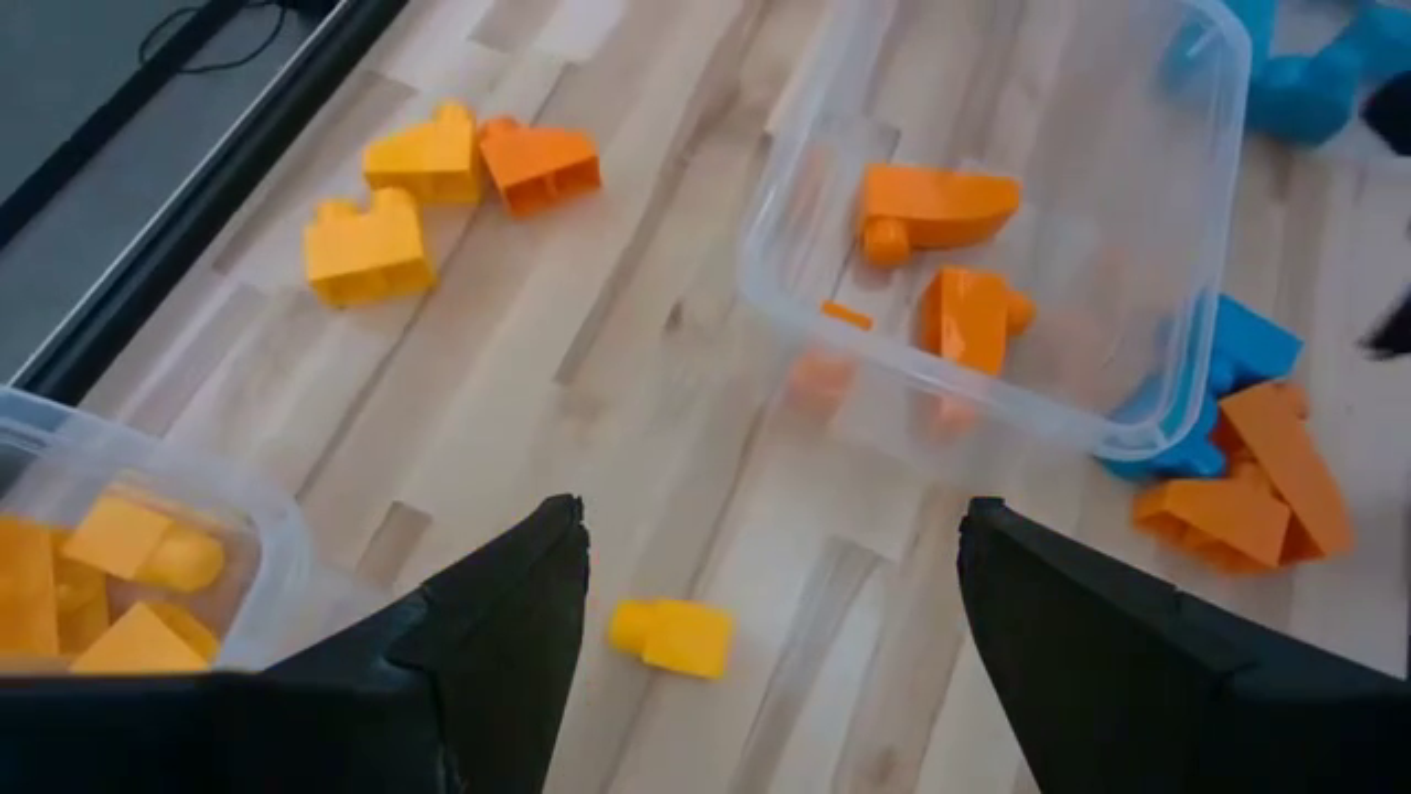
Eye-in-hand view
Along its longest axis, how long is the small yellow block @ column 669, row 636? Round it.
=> 6 cm.
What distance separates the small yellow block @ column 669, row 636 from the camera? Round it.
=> 34 cm.
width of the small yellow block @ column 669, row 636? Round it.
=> 3 cm.
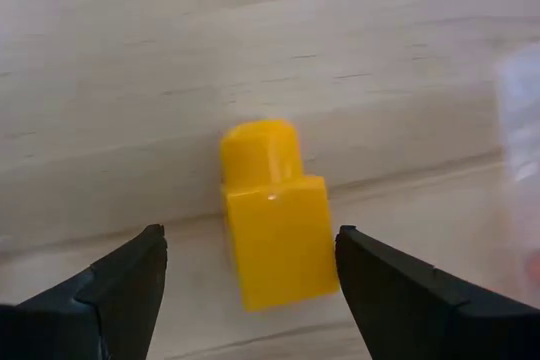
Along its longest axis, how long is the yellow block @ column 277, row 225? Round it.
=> 6 cm.
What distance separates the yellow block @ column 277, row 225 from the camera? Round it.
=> 10 cm.
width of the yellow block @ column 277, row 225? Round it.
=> 3 cm.
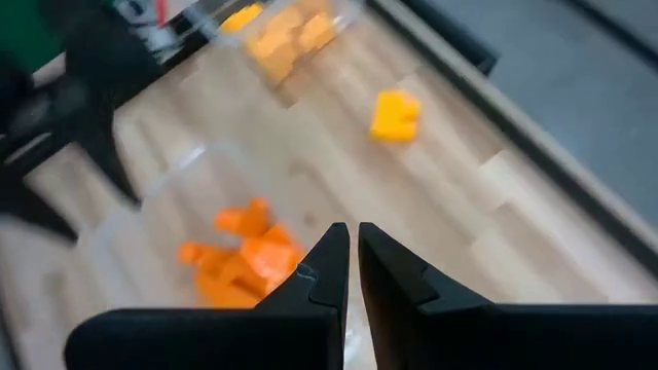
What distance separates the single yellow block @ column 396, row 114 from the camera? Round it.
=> 46 cm.
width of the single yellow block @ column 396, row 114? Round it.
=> 7 cm.
